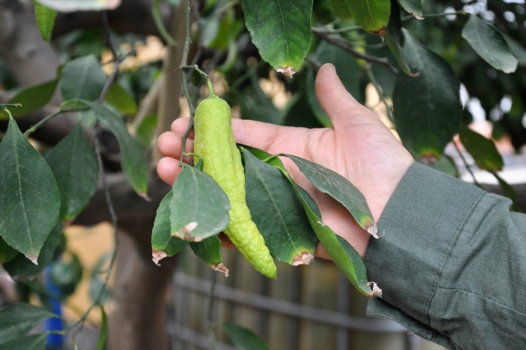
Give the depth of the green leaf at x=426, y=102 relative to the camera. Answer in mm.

In this image, the depth of the green leaf at x=426, y=102 is roughly 604 mm.

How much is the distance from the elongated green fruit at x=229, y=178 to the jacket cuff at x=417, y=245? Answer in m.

A string stretched from the elongated green fruit at x=229, y=178 to the jacket cuff at x=417, y=245 would measure 0.148 m.

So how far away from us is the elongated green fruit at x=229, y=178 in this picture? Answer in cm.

Relative to the camera, the elongated green fruit at x=229, y=178 sits at a depth of 46.3 cm.

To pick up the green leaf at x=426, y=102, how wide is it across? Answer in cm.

A gripper closing on the green leaf at x=426, y=102 needs an opening of about 5.4 cm.

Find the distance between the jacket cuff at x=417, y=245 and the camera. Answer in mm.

From the viewpoint of this photo, the jacket cuff at x=417, y=245 is 521 mm away.

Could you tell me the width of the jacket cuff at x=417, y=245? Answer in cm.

The width of the jacket cuff at x=417, y=245 is 5.1 cm.

